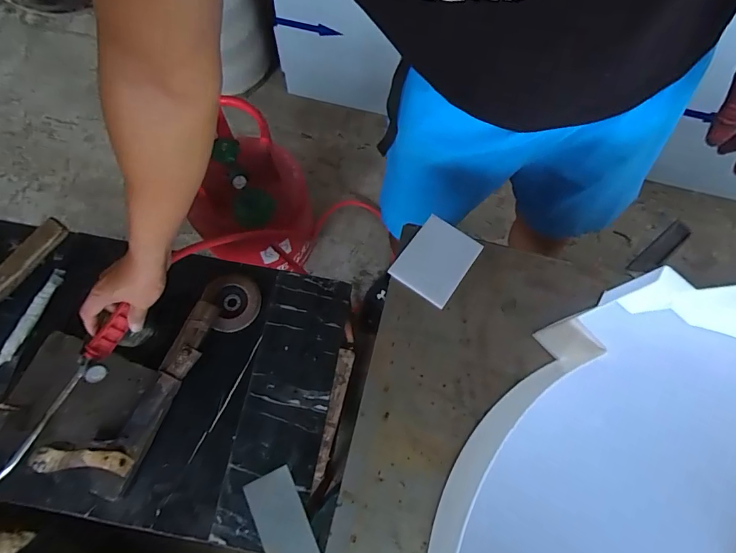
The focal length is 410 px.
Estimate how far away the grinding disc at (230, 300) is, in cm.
67.4
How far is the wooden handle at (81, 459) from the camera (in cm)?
52.9
